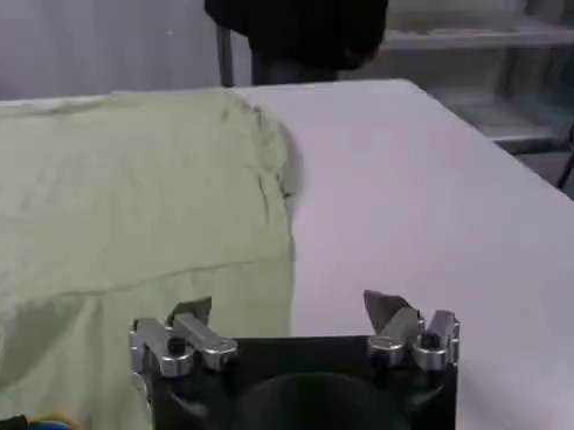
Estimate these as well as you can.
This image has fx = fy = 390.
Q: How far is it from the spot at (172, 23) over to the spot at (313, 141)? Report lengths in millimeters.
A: 1506
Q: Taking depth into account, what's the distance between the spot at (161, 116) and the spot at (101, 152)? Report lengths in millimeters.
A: 120
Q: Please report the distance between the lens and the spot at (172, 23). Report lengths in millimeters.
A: 1688
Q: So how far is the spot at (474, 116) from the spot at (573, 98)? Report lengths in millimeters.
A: 340
